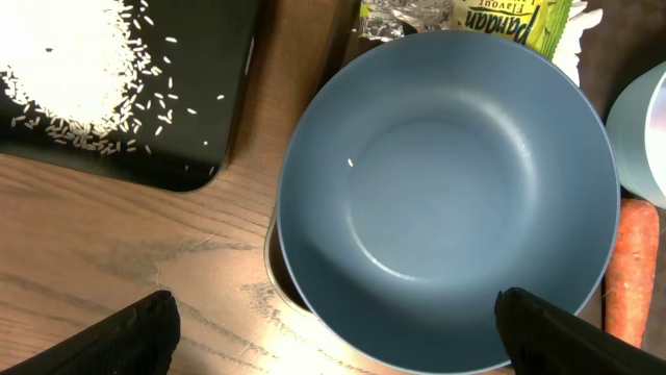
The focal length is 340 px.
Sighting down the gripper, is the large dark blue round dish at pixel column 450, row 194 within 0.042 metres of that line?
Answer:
No
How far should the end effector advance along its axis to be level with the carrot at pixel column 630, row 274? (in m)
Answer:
0.108 metres ahead.
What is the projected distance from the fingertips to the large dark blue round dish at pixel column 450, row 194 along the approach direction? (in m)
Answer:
I'd say 0.145 metres.
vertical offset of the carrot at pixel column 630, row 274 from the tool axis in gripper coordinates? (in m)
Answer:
The TCP, moving up or down in gripper coordinates to center on the carrot at pixel column 630, row 274, needs to go 0.080 metres down.
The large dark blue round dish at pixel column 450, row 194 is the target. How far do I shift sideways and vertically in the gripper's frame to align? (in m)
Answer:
Shift 0.082 metres to the right and 0.038 metres down.
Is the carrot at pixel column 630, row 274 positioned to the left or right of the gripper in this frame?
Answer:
right
